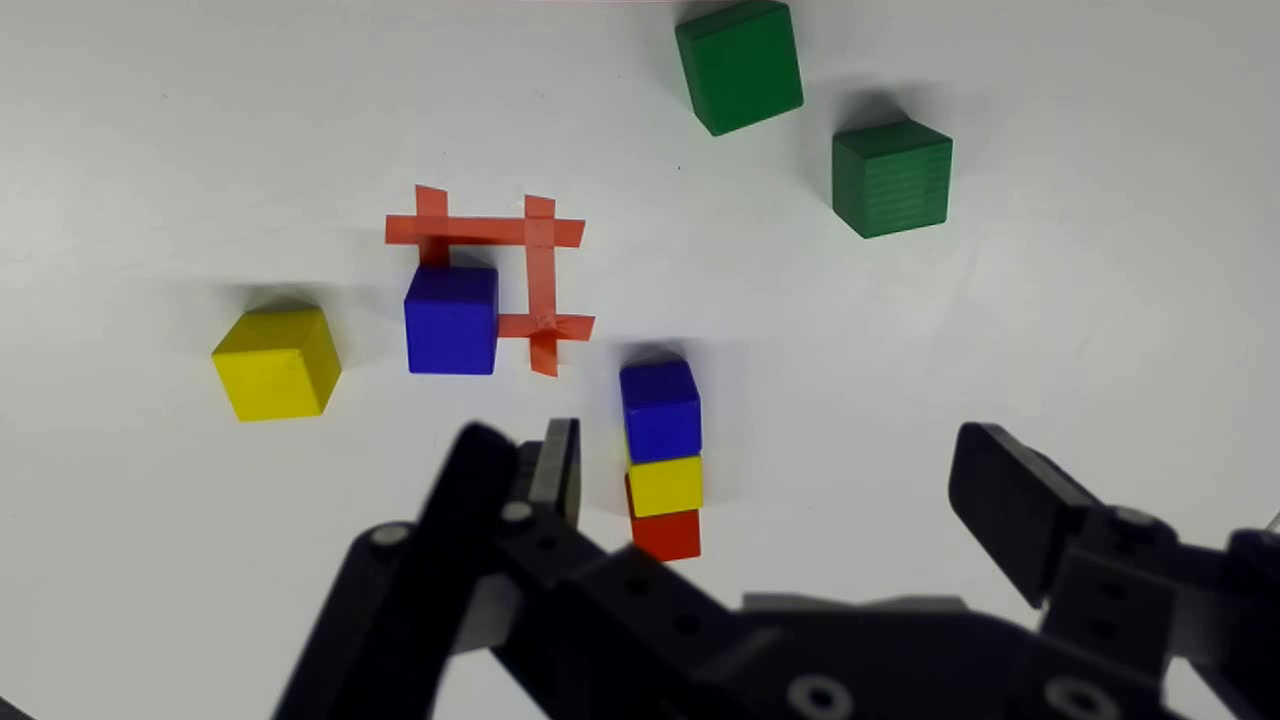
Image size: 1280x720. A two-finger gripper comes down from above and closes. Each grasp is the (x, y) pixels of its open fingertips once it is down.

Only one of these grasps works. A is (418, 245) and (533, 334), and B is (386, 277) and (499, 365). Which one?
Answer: B

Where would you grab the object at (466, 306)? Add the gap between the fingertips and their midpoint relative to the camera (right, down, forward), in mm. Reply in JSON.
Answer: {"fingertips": [[396, 312], [514, 317]], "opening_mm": 71, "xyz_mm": [-108, -27, 423]}

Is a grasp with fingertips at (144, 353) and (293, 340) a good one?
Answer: No

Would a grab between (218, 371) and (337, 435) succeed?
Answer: No

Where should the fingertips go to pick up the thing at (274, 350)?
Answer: [[213, 339], [340, 400]]

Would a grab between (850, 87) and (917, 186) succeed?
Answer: No

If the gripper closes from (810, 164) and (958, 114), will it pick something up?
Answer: Yes

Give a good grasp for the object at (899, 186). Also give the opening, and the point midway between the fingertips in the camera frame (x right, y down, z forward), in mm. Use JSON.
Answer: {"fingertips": [[816, 193], [954, 132]], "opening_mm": 85, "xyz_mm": [149, -115, 401]}

